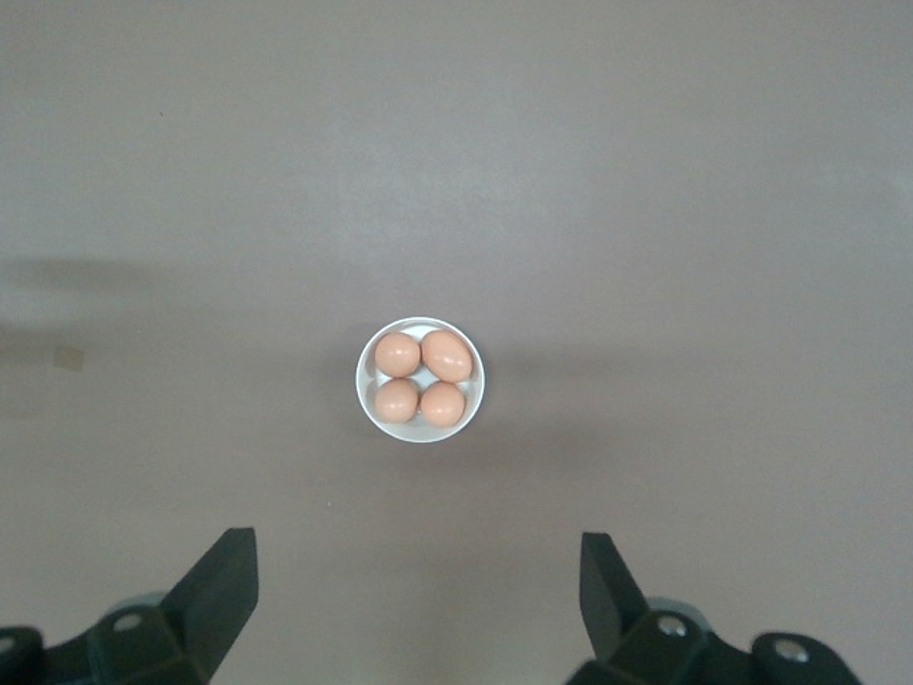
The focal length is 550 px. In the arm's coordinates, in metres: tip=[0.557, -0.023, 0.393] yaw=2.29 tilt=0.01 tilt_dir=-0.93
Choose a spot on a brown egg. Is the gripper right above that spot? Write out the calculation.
Brown egg: pixel (445, 353)
Going straight down, the gripper lands at: (447, 365)
Offset right in the image ≈ -0.002 m
Offset up in the image ≈ 0.011 m
Image right, in the arm's axes = (cos(yaw), sin(yaw)) = (cos(2.29), sin(2.29)) = (-0.659, 0.752)
Image up, in the arm's axes = (-sin(yaw), cos(yaw)) = (-0.752, -0.659)
Move = offset right × image right + offset up × image up = -0.002 × (-0.659, 0.752) + 0.011 × (-0.752, -0.659) = (-0.007, -0.009) m
Goal = tip + move = (0.557, -0.023) + (-0.007, -0.009) = (0.550, -0.032) m
Distance to move = √((-0.007)² + (-0.009)²) = 0.011 m
Lined up (within 0.02 m)? 0.011 < 0.02, so yes
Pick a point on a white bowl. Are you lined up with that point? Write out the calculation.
White bowl: pixel (417, 428)
Going straight down, the gripper lands at: (447, 365)
Offset right in the image ≈ -0.030 m
Offset up in the image ≈ -0.060 m
Image right, in the arm's axes = (cos(yaw), sin(yaw)) = (cos(2.29), sin(2.29)) = (-0.659, 0.752)
Image up, in the arm's axes = (-sin(yaw), cos(yaw)) = (-0.752, -0.659)
Move = offset right × image right + offset up × image up = -0.030 × (-0.659, 0.752) + (-0.060) × (-0.752, -0.659) = (0.065, 0.017) m
Goal = tip + move = (0.557, -0.023) + (0.065, 0.017) = (0.622, -0.006) m
Distance to move = √(0.065² + 0.017²) = 0.067 m
Lined up (within 0.02 m)? 0.067 ≥ 0.02, so no
